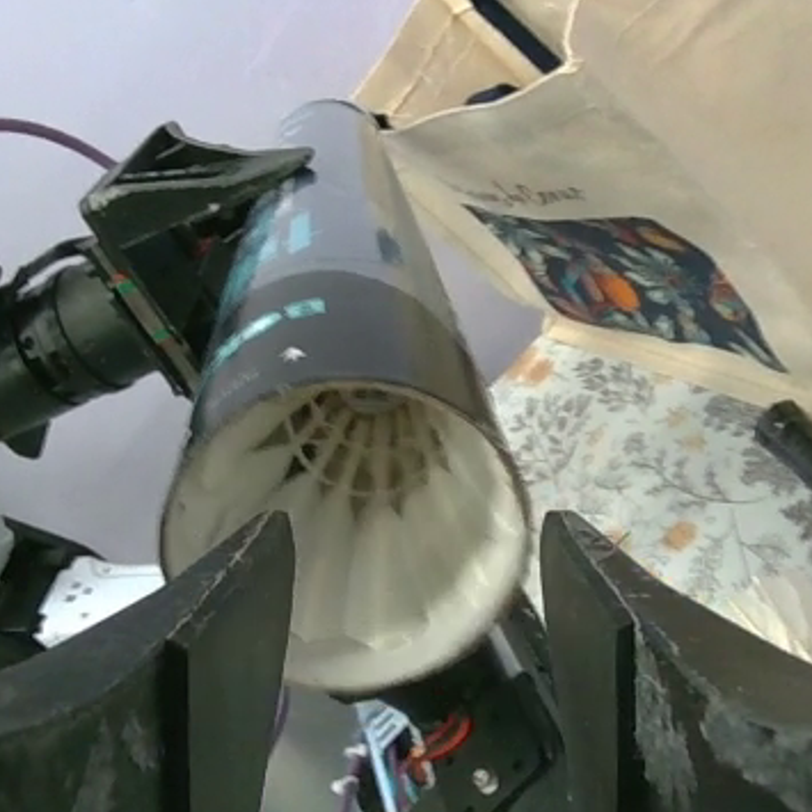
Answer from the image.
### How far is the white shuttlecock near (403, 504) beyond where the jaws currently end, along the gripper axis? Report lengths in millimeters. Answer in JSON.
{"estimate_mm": 31}

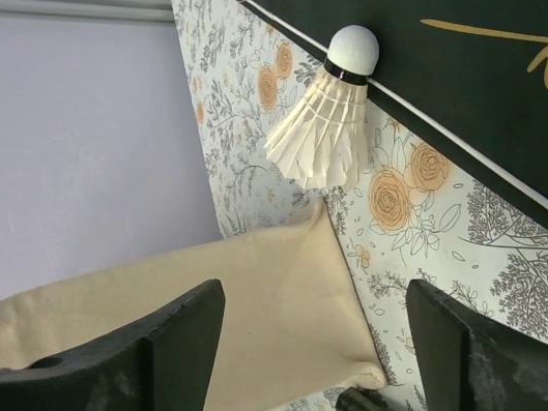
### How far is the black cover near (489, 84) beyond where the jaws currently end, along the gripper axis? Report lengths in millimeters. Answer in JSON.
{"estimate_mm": 72}

